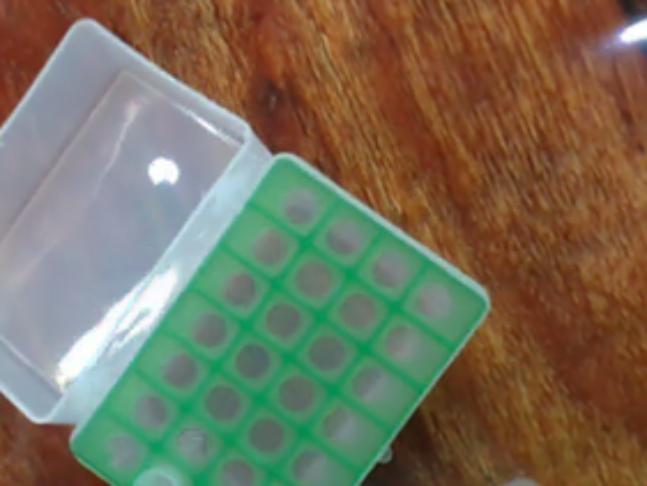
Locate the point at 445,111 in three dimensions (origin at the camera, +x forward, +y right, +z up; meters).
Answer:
(0.474, 0.054, 0.058)

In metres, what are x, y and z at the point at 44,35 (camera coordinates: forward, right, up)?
(0.467, -0.126, 0.094)

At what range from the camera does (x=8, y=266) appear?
41.8 centimetres

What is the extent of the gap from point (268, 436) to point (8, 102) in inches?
8.68

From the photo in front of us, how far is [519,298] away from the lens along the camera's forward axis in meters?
0.474

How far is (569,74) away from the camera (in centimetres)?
47.7

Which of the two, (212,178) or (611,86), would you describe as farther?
(611,86)

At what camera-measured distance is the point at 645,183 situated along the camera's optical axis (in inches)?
18.80

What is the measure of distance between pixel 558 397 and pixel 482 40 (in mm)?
162

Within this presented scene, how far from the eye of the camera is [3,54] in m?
0.466

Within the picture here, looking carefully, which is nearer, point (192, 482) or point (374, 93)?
point (192, 482)

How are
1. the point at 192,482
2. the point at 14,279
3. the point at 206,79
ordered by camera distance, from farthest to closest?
the point at 206,79
the point at 14,279
the point at 192,482

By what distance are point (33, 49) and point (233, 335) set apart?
0.668 ft

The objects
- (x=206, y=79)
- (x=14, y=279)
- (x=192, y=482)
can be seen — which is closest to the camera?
(x=192, y=482)

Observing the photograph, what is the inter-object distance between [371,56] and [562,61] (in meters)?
0.083

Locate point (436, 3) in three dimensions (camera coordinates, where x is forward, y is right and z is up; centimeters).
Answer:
(47.5, 4.9, 10.6)

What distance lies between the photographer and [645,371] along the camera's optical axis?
0.476 meters

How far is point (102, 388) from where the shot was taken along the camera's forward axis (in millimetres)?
356

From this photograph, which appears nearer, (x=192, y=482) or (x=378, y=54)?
(x=192, y=482)

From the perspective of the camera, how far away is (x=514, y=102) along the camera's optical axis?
476mm

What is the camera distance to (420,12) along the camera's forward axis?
0.474 meters

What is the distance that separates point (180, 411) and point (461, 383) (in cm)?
17.5

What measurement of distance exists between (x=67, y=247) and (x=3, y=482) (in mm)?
122
